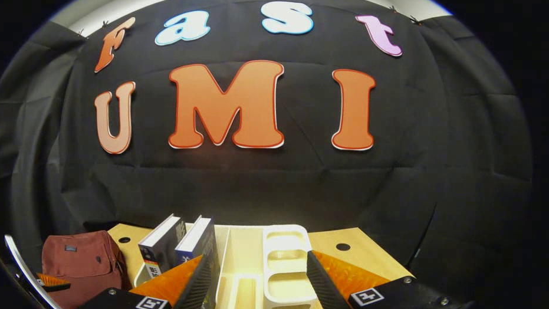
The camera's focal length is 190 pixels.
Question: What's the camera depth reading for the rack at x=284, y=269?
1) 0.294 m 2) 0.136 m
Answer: 1

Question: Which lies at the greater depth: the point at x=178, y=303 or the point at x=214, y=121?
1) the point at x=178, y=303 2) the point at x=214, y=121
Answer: 2

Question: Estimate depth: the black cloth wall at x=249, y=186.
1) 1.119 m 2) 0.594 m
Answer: 2

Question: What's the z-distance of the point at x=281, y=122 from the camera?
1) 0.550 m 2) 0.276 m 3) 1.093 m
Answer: 1

